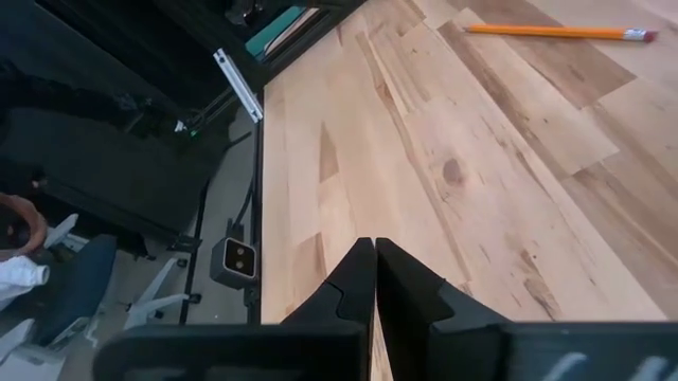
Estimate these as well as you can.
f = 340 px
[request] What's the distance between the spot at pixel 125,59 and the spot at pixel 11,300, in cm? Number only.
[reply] 163
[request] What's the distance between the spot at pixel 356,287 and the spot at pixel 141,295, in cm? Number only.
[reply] 273
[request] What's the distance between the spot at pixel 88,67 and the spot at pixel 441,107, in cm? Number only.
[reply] 258
